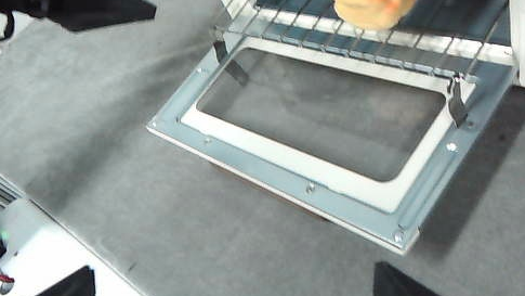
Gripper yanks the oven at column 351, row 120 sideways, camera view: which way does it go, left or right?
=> left
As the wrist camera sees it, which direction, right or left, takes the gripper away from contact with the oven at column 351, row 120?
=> left
